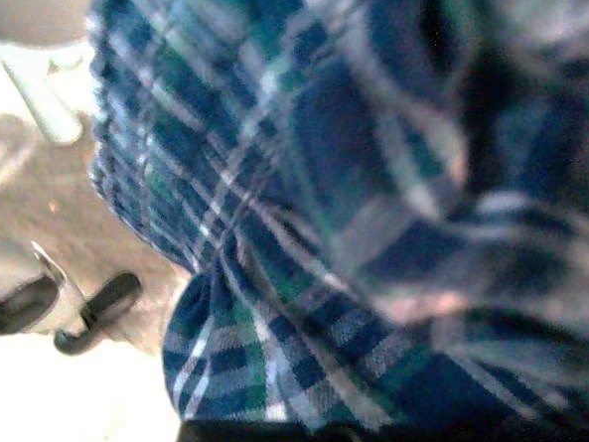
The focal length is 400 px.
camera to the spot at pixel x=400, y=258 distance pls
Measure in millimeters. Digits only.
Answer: 83
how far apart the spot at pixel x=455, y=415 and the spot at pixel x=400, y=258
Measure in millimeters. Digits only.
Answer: 31
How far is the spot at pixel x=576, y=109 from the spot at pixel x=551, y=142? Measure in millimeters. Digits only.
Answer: 7
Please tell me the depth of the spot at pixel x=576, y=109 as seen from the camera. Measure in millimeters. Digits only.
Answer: 74
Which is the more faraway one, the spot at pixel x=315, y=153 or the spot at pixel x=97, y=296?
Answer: spot at pixel x=97, y=296
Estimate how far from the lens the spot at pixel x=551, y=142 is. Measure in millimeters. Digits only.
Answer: 75
